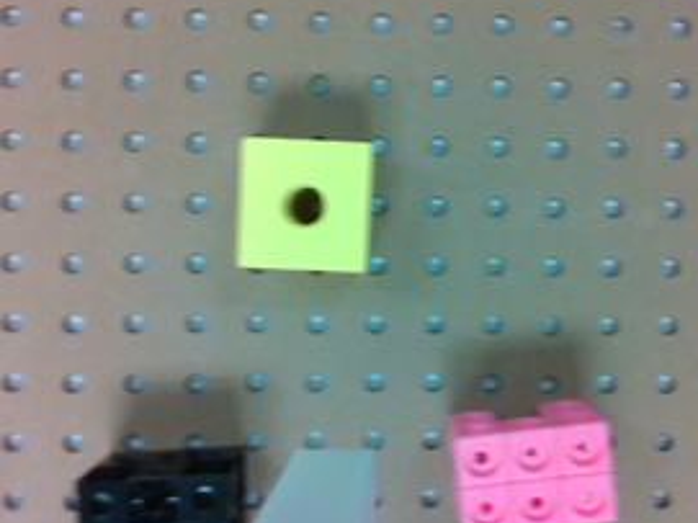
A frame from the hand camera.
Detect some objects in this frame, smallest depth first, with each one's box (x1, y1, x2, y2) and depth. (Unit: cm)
pink toy brick: [451, 412, 507, 487]; 30.5 cm
pink toy brick: [502, 417, 559, 482]; 30.6 cm
pink toy brick: [538, 399, 613, 477]; 30.6 cm
yellow cube block: [237, 137, 373, 273]; 33.1 cm

